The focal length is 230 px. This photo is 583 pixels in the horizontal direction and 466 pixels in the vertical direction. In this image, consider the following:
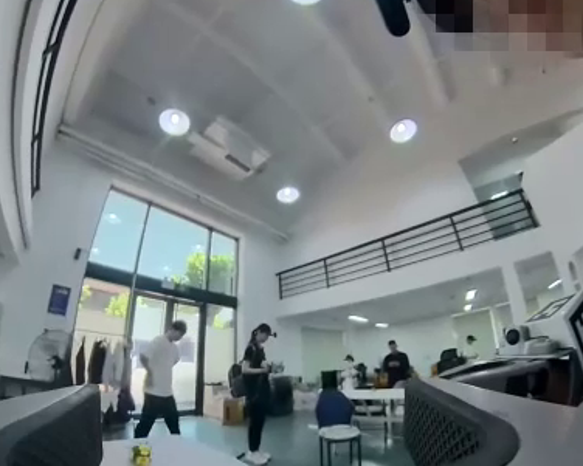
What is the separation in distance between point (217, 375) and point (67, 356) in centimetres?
313.1

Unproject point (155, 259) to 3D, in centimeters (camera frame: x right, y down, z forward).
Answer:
(-280.9, 48.7, 436.8)

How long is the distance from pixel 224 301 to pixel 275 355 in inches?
80.25

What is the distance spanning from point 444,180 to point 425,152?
904 mm

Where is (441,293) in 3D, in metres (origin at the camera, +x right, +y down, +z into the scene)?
(3.237, 1.187, 4.598)

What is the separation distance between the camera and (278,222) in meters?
7.57

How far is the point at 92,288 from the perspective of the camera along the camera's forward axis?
3118mm

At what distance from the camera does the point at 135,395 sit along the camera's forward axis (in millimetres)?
2936

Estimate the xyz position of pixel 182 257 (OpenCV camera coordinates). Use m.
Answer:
(-2.457, 0.517, 4.919)

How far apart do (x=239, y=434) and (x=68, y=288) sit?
3661mm

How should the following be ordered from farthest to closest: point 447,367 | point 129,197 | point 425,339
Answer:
point 425,339 → point 129,197 → point 447,367

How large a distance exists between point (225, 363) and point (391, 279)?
4.09 meters

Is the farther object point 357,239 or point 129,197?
point 357,239

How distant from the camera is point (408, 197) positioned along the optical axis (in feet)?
17.17

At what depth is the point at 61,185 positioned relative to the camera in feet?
10.01

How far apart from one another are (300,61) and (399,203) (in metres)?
3.59

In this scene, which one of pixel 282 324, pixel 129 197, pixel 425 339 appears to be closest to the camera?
pixel 129 197

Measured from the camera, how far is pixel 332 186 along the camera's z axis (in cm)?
678.1

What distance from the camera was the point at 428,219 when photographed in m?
4.77

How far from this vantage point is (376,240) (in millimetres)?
5226

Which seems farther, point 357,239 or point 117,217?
point 357,239

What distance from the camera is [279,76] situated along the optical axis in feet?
13.92

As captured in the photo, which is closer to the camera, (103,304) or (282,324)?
(103,304)
